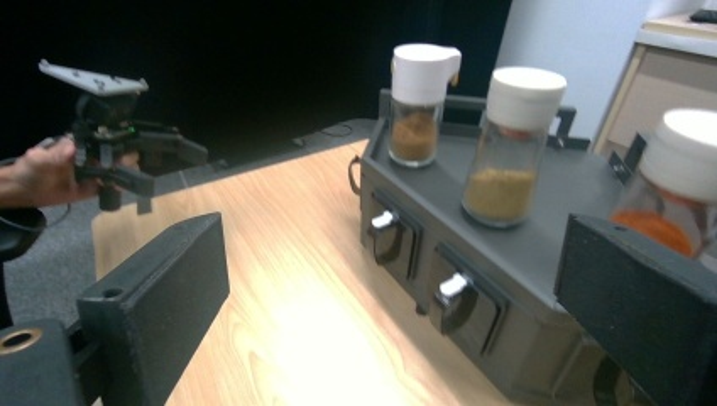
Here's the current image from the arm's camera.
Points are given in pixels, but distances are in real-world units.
[request] dist the spot at pixel (85, 247) to the spot at pixel (227, 104)? Round it. Answer in a sentence.
[reply] distance from the spot at pixel (85, 247) to the spot at pixel (227, 104) is roughly 3ft
[request] camera to the spot at pixel (584, 357) distance pls
Round it. Answer in a sentence.
[reply] The camera sees the spot at pixel (584, 357) at a depth of 1ft.
[request] whats closer to the camera the spot at pixel (154, 22) or the spot at pixel (499, 278)
Answer in a sentence.
[reply] Looking at the spot at pixel (154, 22) and the spot at pixel (499, 278), the camera sits closer to the spot at pixel (499, 278).
[request] Is the spot at pixel (85, 247) in excess of 3ft from the lens? True or false?
[reply] true
